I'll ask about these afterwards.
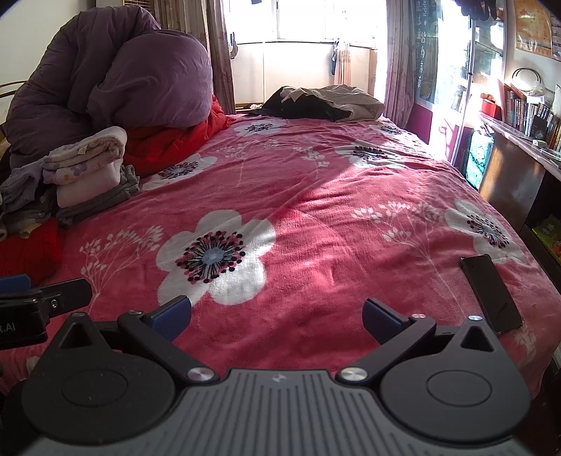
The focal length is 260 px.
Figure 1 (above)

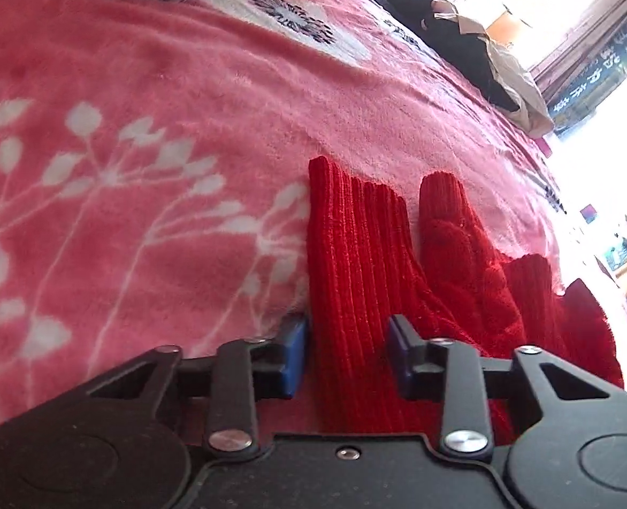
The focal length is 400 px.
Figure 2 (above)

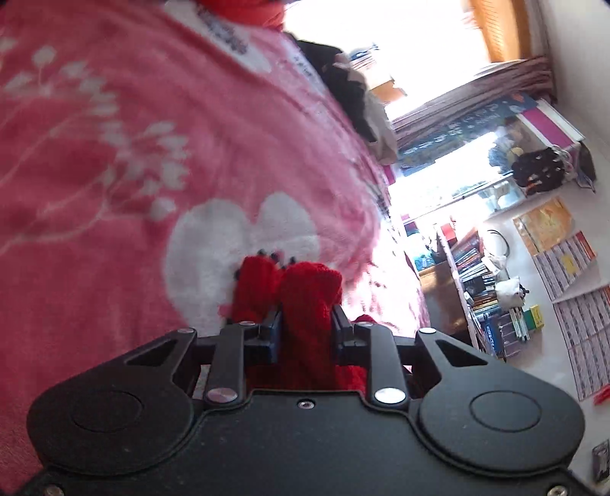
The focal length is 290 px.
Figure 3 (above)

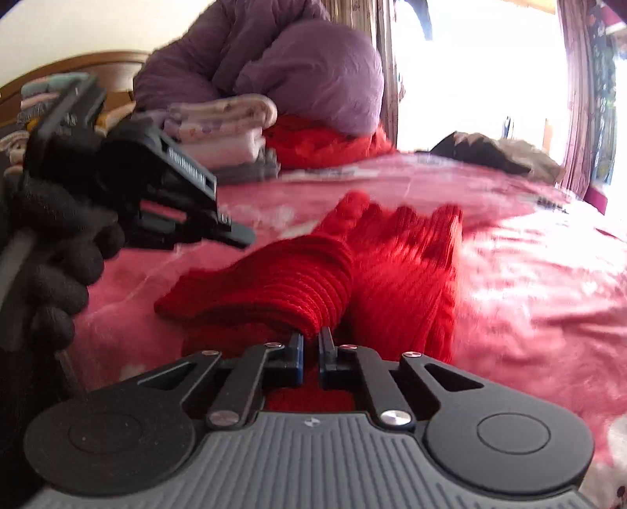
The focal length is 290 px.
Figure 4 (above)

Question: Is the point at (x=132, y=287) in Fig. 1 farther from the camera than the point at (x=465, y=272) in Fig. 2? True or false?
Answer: True.

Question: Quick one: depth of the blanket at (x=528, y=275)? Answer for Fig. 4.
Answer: Roughly 28.5 centimetres.

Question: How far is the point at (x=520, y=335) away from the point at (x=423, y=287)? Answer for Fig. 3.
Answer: Roughly 71.5 centimetres.

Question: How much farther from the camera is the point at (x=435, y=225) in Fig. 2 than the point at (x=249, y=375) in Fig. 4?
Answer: 15.1 centimetres.

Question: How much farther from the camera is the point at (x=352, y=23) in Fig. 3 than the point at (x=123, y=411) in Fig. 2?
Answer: 240.7 centimetres.

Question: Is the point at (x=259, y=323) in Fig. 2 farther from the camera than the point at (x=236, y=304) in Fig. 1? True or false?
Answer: False.

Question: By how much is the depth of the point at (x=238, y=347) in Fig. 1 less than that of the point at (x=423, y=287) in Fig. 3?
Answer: 105.7 centimetres.

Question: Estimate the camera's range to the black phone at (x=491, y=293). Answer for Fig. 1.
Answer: Roughly 32.5 centimetres.

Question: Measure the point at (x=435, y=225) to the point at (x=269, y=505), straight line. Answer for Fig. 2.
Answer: Roughly 20.1 centimetres.

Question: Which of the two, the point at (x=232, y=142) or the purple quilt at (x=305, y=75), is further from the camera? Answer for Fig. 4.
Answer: The purple quilt at (x=305, y=75).

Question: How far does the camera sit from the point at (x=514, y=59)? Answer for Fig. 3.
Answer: Roughly 160.1 centimetres.

